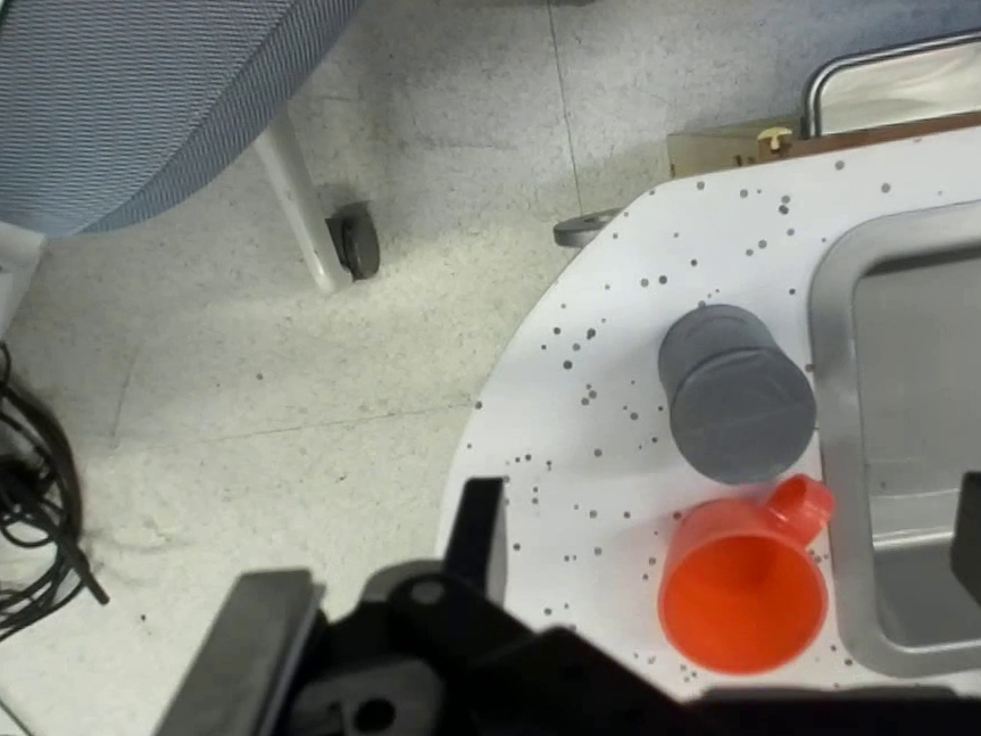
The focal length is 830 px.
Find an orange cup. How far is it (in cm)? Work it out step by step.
Position in the image: (743, 587)
Edges: (665, 566), (824, 579)
Size in the image = √((824 − 665)² + (579 − 566)²) = 160 px
Physical size ≈ 5.1 cm
Depth = focal length × physical size ÷ size in the image = 830 × 5.1 ÷ 160 = 26.5 cm
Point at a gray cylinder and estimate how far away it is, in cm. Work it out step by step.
Position in the image: (738, 390)
Edges: (675, 441), (783, 353)
Size in the image = √((783 − 675)² + (441 − 353)²) = 139 px
Physical size ≈ 4.1 cm
Depth = focal length × physical size ÷ size in the image = 830 × 4.1 ÷ 139 = 24.5 cm
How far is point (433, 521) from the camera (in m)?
0.938
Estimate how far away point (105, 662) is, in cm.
102.3
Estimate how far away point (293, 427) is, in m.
0.907
